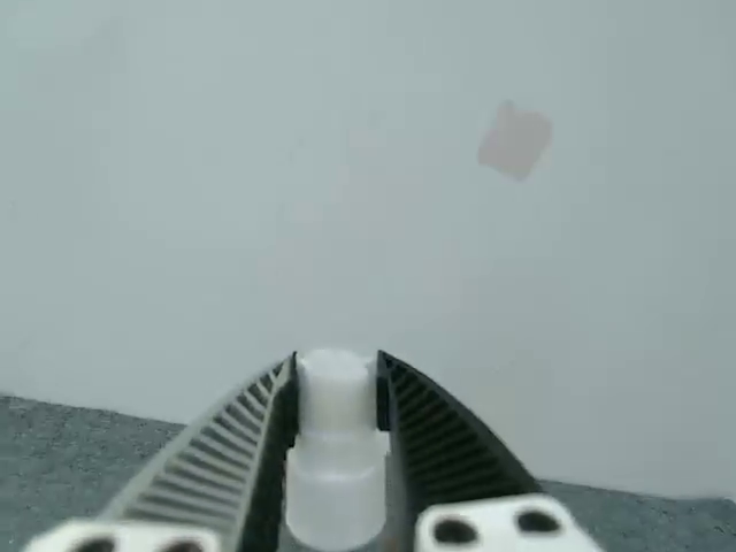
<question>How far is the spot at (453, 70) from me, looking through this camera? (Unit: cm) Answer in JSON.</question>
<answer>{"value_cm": 42.2}</answer>
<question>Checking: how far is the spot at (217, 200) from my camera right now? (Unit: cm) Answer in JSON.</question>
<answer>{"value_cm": 45.8}</answer>
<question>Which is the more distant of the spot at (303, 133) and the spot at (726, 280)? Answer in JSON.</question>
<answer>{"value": "spot at (726, 280)"}</answer>
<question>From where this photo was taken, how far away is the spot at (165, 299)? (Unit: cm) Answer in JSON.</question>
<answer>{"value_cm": 48.3}</answer>
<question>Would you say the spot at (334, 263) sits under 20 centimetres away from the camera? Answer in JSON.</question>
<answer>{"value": false}</answer>
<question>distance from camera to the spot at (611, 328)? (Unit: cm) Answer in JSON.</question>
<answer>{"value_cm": 53.3}</answer>
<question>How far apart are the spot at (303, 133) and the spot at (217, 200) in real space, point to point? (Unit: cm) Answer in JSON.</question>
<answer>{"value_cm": 9.6}</answer>
